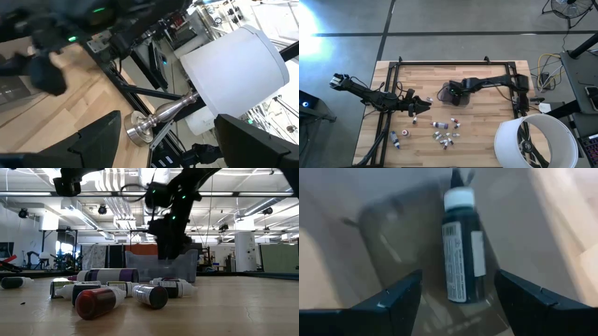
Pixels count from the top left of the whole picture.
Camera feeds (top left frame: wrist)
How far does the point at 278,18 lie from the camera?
3655 mm

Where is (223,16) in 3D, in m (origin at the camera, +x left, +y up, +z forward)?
(-1.873, 1.706, 4.373)

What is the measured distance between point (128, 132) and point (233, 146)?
52.7 cm

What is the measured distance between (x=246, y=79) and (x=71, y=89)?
1.485ft

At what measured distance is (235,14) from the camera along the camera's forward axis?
427.7 cm

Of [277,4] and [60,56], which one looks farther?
[277,4]

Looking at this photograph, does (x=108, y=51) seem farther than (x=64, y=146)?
Yes

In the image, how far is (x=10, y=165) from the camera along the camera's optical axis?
0.035 m

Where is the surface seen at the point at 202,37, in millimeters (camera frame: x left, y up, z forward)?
(-1402, 1213, 4579)

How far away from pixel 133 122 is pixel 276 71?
17.26 inches

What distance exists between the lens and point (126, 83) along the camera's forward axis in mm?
702

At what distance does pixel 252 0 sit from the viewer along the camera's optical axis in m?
4.045

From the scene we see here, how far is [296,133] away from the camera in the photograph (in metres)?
3.960

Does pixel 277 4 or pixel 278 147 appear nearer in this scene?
pixel 278 147

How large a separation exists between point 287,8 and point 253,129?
4.574 meters

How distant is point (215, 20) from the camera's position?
444.3 cm

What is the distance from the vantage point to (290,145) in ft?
0.211
